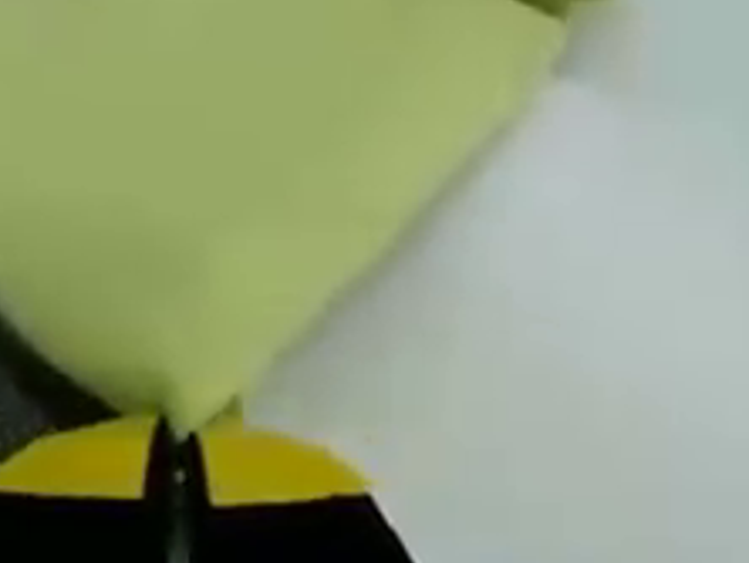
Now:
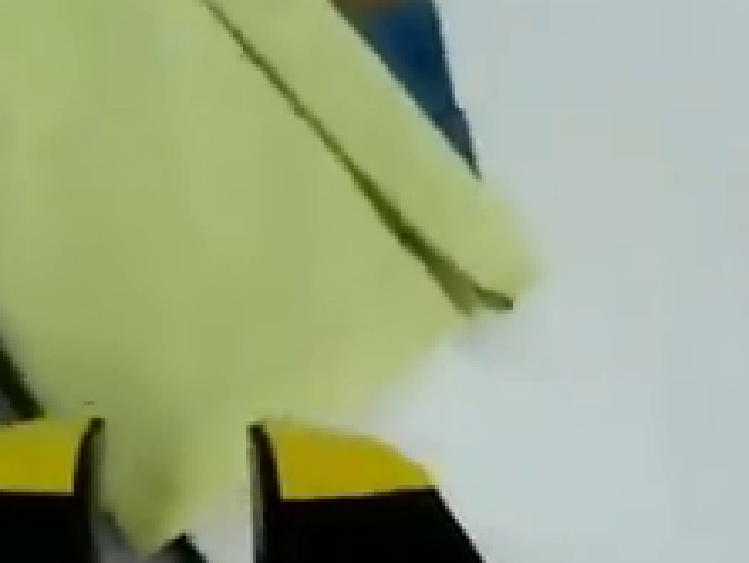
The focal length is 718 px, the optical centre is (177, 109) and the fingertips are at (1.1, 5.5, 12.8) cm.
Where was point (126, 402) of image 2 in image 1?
[115, 274]
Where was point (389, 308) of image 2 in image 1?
[450, 46]
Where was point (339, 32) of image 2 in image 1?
out of view
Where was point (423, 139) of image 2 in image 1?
out of view
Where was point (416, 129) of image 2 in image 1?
out of view
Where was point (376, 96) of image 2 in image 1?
out of view
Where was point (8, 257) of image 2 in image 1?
out of view
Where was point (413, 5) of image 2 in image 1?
out of view
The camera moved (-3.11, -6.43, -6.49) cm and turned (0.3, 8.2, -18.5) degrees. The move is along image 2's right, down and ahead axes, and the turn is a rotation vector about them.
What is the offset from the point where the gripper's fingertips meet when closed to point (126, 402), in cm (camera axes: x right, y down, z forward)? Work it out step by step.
In image 1: (115, 274)
Lens distortion: large, but it mostly cancels out here
With the camera's turn undone = (115, 274) rotated by (-0.3, -8.2, 18.5) degrees = (-41, 237)
Parallax in x = -41 - 126 = -167 px
Pixels from centre = -41 - 177 = -218 px
Depth = (focal length × move right - pixels from centre × move ahead) / parallax = (718 × (-3.11) - (-218) × (-6.49)) / (-167) = (-2232.98 - 1414.82) / (-167) = -3647.8 / (-167) = 21.8 cm
Right of the camera ≈ -1.6 cm
Down from the camera ≈ 9.5 cm
From the fingertips = (right, down, depth) - fingertips = (-1.6, 9.5, 21.8) - (1.1, 5.5, 12.8) = (-2.7, 4.0, 9.0) cm
Would closing now pinch that exact spot? no
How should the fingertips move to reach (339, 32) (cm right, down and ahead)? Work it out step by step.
In image 1: out of view, so can't triangulate
Depth ≈ 28.2 cm
Right of the camera ≈ 6.5 cm
Down from the camera ≈ -3.1 cm
From the fingertips = (right, down, depth) - fingertips = (6.5, -3.1, 28.2) - (1.1, 5.5, 12.8) = (5.4, -8.6, 15.4) cm
Would closing now pinch that exact spot? no
